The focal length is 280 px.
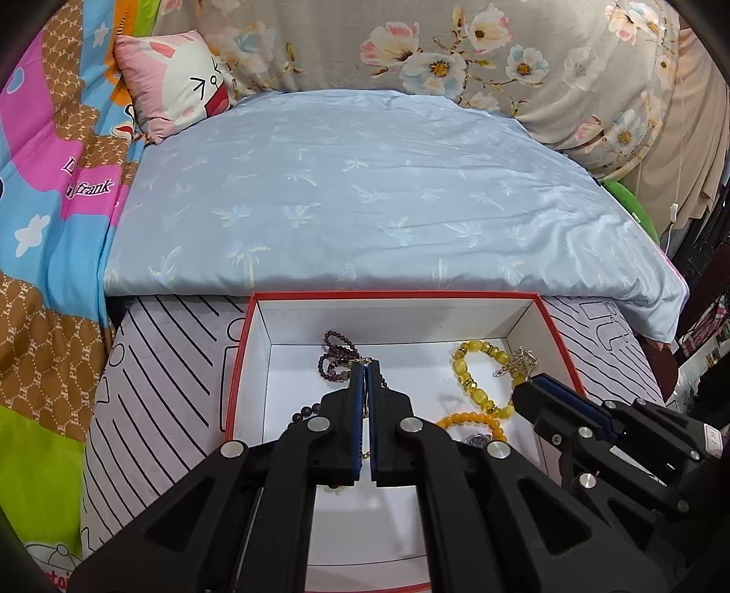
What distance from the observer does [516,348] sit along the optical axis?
0.771 feet

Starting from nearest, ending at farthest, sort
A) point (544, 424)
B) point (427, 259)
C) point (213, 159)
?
point (544, 424)
point (427, 259)
point (213, 159)

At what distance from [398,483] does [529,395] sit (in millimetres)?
89

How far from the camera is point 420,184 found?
36.6 cm

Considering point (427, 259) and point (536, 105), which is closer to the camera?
point (427, 259)

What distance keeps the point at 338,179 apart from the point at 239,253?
177 mm

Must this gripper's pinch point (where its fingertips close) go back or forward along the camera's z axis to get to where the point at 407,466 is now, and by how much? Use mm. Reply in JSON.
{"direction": "back", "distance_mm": 64}

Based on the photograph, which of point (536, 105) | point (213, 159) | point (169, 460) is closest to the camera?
point (169, 460)

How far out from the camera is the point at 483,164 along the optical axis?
478 millimetres

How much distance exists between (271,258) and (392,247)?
0.115m

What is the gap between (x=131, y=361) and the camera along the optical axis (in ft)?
0.622

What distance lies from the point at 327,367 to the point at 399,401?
0.430 feet

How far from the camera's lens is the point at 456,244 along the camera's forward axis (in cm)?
28.5

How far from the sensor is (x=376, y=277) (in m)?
0.243

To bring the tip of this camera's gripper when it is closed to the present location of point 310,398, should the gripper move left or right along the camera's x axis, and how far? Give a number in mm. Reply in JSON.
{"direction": "left", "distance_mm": 41}

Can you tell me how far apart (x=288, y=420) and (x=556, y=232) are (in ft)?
1.385

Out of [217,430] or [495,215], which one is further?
[495,215]

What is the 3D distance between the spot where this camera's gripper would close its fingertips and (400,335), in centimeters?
10.4

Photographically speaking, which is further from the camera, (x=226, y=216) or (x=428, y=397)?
(x=226, y=216)

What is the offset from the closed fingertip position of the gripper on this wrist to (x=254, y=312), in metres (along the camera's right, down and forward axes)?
(-0.074, -0.024, 0.048)

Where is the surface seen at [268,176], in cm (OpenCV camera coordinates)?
(-13.2, -16.3, 34.2)

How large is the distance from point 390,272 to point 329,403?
0.167 meters

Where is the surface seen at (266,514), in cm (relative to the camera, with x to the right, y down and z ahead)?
(-2.1, 4.7, 4.4)

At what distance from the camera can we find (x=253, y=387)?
0.558 feet

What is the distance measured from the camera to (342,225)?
0.284 meters

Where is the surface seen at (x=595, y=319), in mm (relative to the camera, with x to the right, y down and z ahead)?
(305, 31, 279)

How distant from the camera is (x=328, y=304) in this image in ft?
0.638
